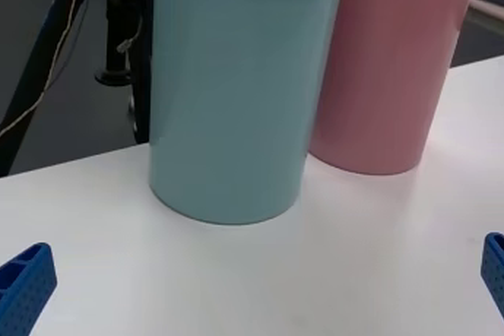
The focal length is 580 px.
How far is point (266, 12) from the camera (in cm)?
42.1
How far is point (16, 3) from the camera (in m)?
3.717
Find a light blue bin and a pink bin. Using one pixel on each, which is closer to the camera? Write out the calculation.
Light blue bin: at (238, 72), depth ≈ 44.0 cm
Pink bin: at (390, 50), depth ≈ 55.2 cm
Depths: 44.0 < 55.2
Closer: light blue bin
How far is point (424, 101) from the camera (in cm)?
59.5
